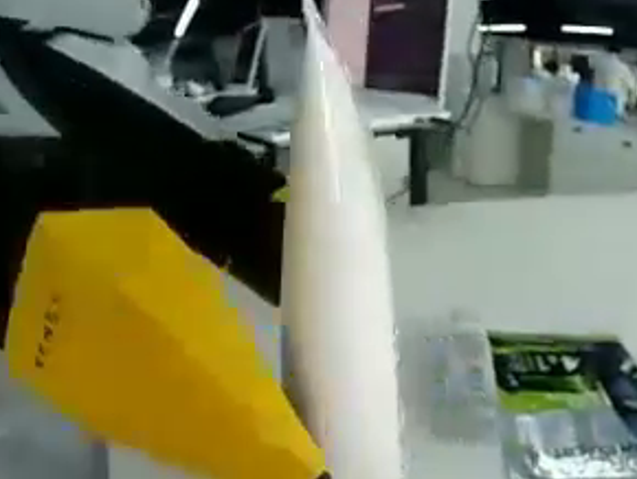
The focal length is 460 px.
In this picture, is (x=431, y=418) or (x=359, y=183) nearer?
(x=359, y=183)

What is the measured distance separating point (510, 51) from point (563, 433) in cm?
548.4

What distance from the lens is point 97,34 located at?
12.6 centimetres

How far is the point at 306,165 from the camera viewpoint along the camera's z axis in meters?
0.085

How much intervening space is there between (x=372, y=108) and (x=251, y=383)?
2.000 feet

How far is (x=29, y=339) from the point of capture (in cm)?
5.3

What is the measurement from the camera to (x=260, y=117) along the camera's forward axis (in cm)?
69.0

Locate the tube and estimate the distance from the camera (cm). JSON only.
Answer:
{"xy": [339, 409], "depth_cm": 7.6}

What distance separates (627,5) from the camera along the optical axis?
383.5cm

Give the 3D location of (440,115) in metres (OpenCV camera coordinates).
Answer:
(0.158, -0.173, 0.602)

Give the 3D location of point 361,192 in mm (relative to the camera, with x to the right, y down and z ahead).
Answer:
(8, -9, 84)

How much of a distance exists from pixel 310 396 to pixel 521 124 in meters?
3.756

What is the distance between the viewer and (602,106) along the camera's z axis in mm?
2515

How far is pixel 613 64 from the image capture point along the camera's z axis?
3.424m

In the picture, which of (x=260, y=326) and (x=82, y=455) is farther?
(x=260, y=326)

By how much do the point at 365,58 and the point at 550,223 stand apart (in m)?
0.394

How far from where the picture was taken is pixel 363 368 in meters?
0.078

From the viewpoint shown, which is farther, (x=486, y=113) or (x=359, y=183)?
(x=486, y=113)
